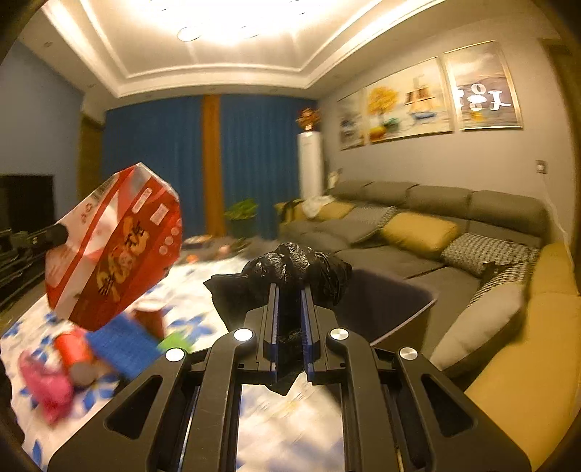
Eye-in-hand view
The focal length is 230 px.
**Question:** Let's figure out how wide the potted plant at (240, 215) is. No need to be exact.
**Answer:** Probably around 19cm.

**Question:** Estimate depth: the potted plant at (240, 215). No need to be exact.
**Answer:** Its depth is about 151cm.

